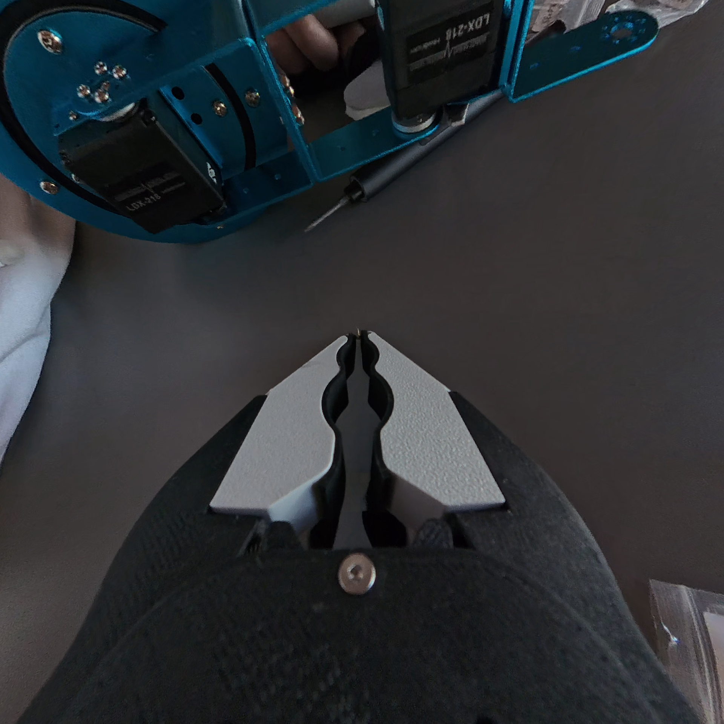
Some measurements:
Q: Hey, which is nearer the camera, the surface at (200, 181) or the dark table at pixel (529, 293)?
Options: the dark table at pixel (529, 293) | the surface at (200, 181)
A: the surface at (200, 181)
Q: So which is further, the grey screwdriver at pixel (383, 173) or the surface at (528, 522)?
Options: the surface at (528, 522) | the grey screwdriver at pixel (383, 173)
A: the grey screwdriver at pixel (383, 173)
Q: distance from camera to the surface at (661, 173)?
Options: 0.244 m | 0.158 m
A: 0.158 m
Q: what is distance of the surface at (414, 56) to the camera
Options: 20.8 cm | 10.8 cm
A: 10.8 cm
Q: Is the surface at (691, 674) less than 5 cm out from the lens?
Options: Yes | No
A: No
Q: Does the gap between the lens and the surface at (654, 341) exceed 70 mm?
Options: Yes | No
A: Yes
